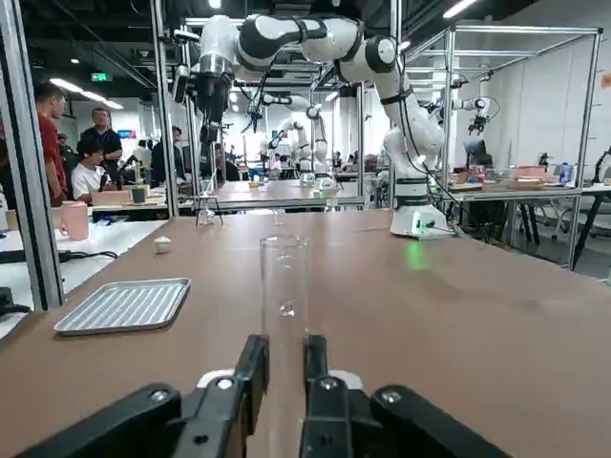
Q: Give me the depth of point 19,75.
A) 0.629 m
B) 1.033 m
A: A
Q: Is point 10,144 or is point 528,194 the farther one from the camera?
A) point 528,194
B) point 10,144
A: A
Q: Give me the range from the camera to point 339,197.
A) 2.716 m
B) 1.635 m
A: A
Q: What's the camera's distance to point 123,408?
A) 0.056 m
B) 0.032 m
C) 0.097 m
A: C
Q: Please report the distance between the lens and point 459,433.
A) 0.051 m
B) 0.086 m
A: B
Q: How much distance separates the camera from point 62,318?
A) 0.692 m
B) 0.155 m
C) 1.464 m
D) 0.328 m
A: A
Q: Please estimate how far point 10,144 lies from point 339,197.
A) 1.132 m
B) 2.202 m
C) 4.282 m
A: B
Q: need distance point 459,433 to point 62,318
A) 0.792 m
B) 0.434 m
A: A
